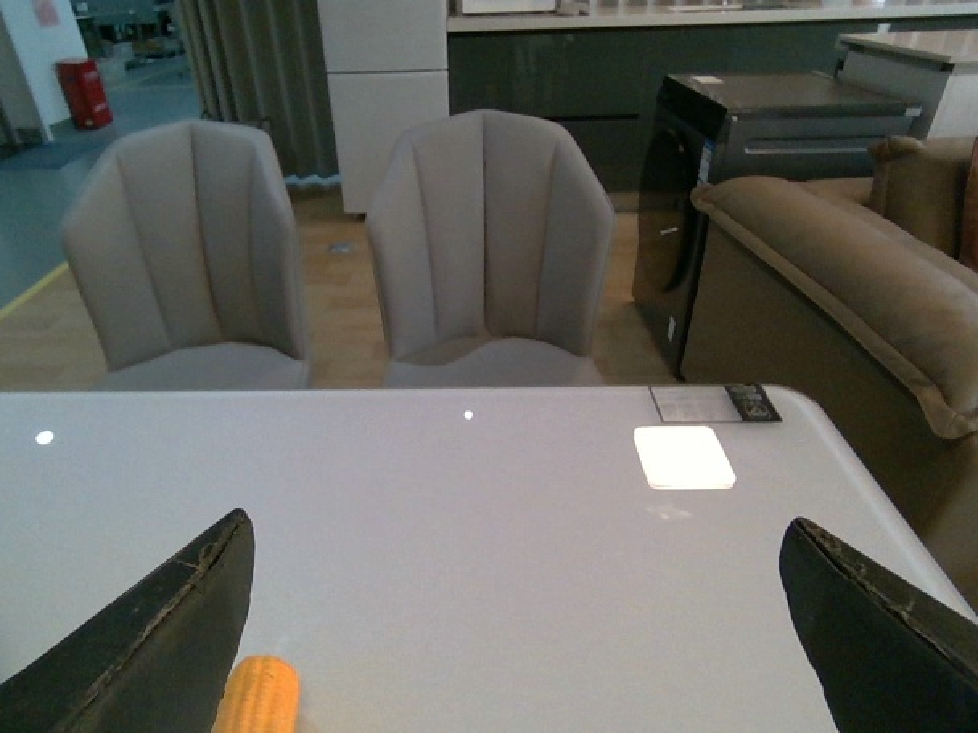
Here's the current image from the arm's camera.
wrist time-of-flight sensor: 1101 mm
How far away does the corn @ x=258, y=716 sit from the point where this was shot? Roughly is fine. 38 cm
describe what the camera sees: A pale tabletop with a ridged orange object at the near edge between two dark gripper fingers, with two grey chairs, a brown sofa and a kitchen area behind it.
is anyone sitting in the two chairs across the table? No, both chairs are empty.
Does the corn @ x=258, y=716 lie left or right of the jaws? Left
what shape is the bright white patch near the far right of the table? square with rounded corners
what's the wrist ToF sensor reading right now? The wrist time-of-flight sensor reads 1101 mm.
